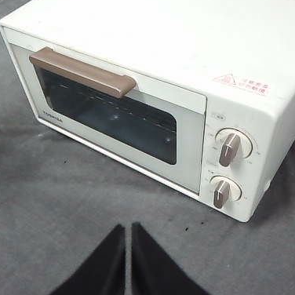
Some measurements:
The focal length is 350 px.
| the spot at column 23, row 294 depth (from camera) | 41.1 cm |
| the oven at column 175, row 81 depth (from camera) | 34.4 cm |
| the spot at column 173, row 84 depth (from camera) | 34.7 cm |
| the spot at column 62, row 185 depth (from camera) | 51.5 cm |
